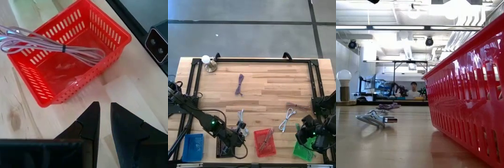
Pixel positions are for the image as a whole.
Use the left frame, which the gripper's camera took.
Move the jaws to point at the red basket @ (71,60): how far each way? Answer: 4.6 cm to the left; 0.3 cm up
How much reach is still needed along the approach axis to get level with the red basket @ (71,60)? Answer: 17.7 cm
